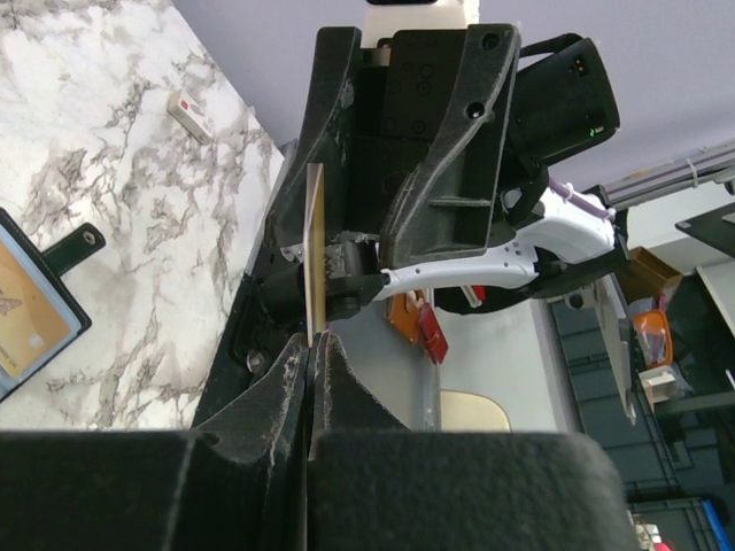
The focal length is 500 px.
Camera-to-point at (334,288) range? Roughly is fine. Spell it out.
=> forty-nine centimetres
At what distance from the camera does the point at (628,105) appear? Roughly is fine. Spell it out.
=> seventy centimetres
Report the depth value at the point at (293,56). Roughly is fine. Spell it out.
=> sixty-eight centimetres
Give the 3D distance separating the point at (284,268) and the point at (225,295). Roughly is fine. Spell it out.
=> twelve centimetres
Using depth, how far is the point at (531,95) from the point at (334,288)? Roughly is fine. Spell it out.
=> twenty-seven centimetres
